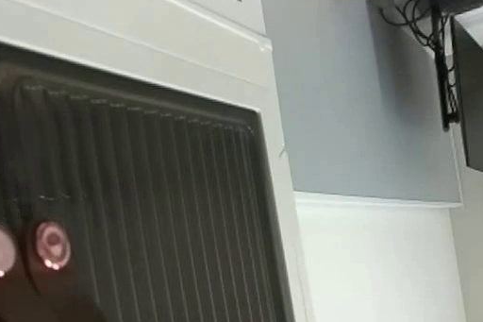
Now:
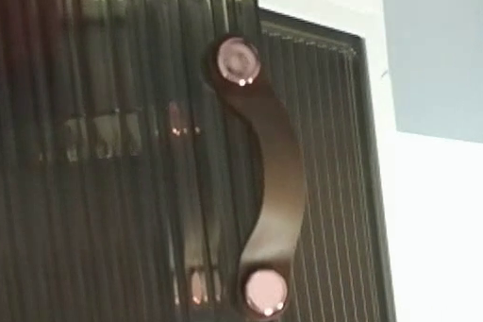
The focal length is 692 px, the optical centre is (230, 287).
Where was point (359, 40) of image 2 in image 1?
[255, 115]
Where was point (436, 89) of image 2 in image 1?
[286, 140]
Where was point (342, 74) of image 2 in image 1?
[239, 154]
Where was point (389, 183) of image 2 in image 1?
[296, 279]
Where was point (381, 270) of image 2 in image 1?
out of view
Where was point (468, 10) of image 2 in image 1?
[310, 63]
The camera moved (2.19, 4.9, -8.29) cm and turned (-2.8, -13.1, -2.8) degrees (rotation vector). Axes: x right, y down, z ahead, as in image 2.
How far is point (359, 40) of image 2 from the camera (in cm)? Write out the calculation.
In image 1: (255, 115)
Lens distortion: small
Corrected for the turn = (255, 115) rotated by (2.8, 13.1, 2.8) degrees = (429, 77)
Disparity in x = 429 - 359 = 70 px
Pixels from centre = 429 - 230 = 199 px
Depth = (focal length * move right - pixels from centre * move ahead) / disparity = (692 * 2.19 - 199 * (-8.29)) / 70 = (1515.48 - (-1649.71)) / 70 = 3165.19 / 70 = 45.2 cm
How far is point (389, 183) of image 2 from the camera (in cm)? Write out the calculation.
In image 1: (296, 279)
Lens distortion: small
Corrected for the turn = (296, 279) rotated by (2.8, 13.1, 2.8) degrees = (464, 251)
Disparity in x = 464 - 389 = 75 px
Pixels from centre = 464 - 230 = 234 px
Depth = (focal length * move right - pixels from centre * move ahead) / disparity = (692 * 2.19 - 234 * (-8.29)) / 75 = (1515.48 - (-1939.86)) / 75 = 3455.34 / 75 = 46.1 cm
